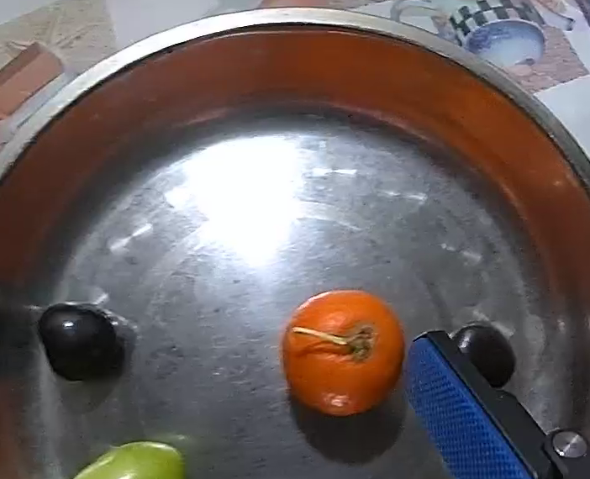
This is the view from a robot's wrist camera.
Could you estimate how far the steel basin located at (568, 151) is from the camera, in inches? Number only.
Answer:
6.2
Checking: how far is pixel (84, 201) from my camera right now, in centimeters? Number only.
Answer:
17.6
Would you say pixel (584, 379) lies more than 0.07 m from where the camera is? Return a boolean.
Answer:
true
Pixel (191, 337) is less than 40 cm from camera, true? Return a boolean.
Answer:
true
